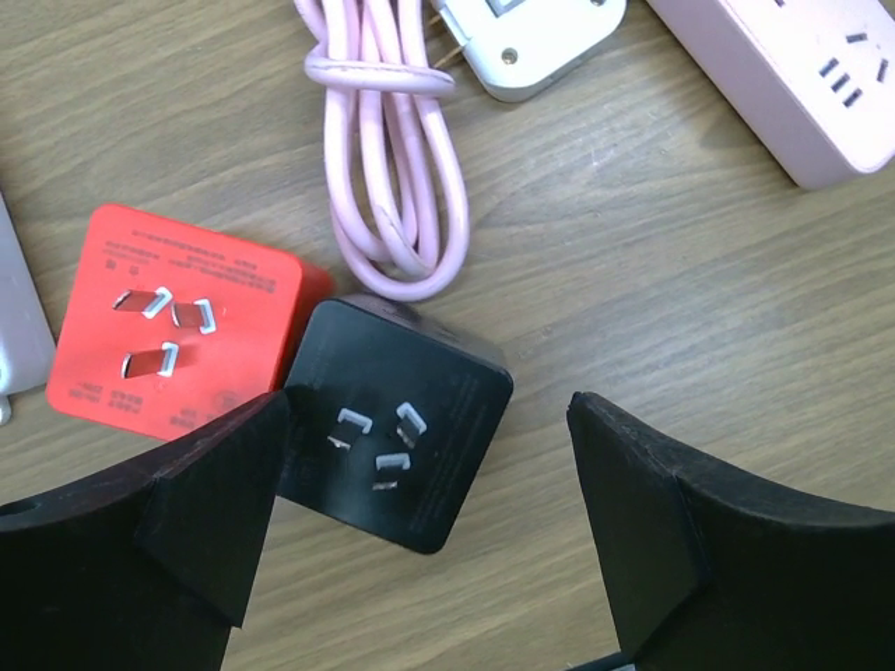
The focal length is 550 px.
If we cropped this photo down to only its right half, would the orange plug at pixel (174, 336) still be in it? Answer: no
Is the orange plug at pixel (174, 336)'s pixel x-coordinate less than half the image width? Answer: yes
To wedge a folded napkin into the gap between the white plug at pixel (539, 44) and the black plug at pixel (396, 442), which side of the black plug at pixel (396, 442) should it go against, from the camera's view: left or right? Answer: right
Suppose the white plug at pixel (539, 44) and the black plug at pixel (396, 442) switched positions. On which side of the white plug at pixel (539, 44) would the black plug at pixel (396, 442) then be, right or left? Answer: right
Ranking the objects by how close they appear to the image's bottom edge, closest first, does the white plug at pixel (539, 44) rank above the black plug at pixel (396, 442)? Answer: no
